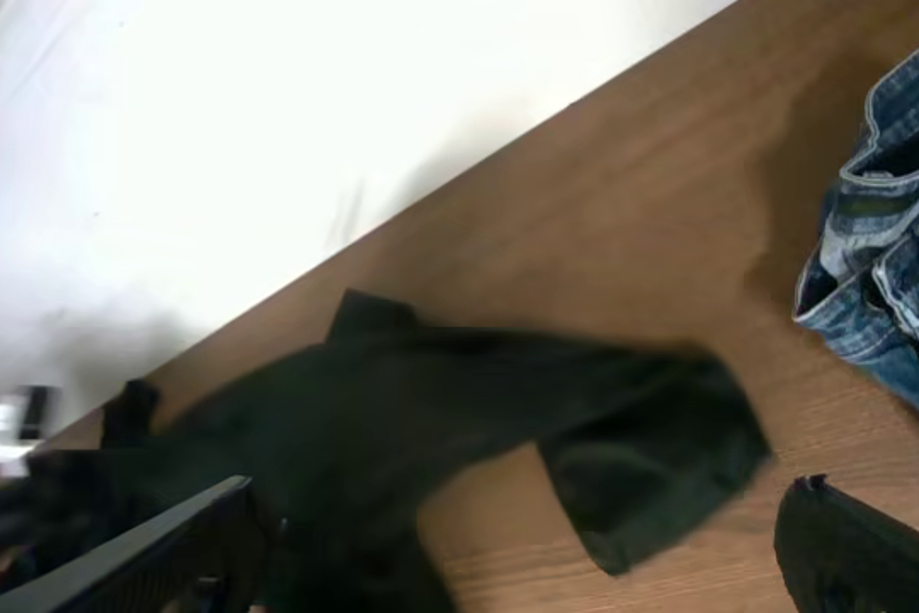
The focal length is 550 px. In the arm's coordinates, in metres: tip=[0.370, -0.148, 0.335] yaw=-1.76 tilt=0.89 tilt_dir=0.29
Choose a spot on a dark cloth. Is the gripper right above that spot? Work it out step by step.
Dark cloth: at (637, 440)
Spot straight below the gripper: (768, 500)
Offset right in the picture ~ -0.089 m
Offset up in the picture ~ 0.043 m
Picture right, in the arm's axes = (cos(yaw), sin(yaw)) = (cos(-1.76), sin(-1.76)) = (-0.188, -0.982)
Picture up, in the arm's axes = (-sin(yaw), cos(yaw)) = (0.982, -0.188)
Move = offset right * picture right + offset up * picture up = -0.089 * (-0.188, -0.982) + 0.043 * (0.982, -0.188) = (0.059, 0.079) m
Goal = tip + move = (0.370, -0.148) + (0.059, 0.079) = (0.429, -0.069) m
Length of the move = sqrt(0.059**2 + 0.079**2) = 0.099 m
Lined up (within 0.02 m)? 0.099 >= 0.02, so no
